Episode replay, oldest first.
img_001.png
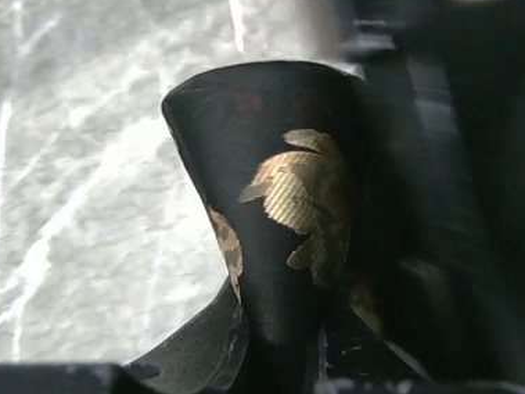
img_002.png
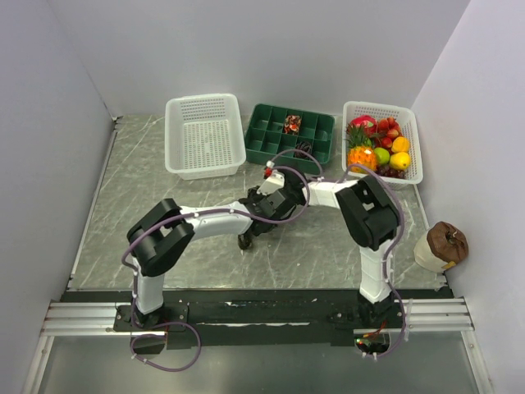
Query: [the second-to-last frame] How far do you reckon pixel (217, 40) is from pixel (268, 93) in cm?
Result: 12.3 cm
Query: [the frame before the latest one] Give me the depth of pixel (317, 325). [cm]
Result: 9.6 cm
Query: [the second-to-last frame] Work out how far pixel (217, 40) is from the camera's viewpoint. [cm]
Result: 21.7 cm
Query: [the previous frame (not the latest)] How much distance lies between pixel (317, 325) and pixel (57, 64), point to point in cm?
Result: 20.2 cm
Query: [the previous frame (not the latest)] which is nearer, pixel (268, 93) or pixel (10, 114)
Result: Pixel (268, 93)
